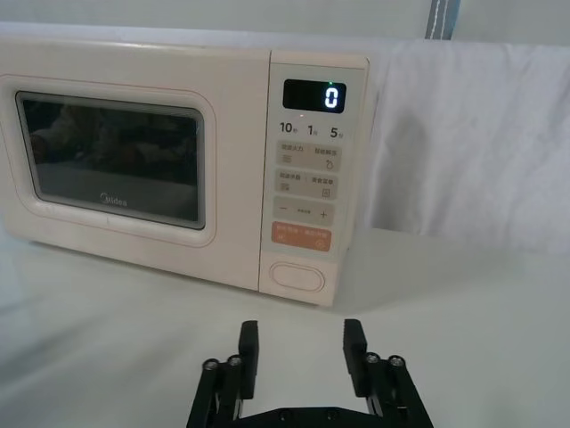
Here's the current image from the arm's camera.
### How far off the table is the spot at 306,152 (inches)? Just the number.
6.7

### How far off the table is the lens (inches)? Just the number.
9.5

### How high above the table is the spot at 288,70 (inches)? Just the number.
9.3

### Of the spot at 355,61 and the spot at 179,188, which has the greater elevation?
spot at 355,61

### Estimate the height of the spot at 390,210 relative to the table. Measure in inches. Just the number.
0.0

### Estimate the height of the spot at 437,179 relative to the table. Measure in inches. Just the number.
2.9

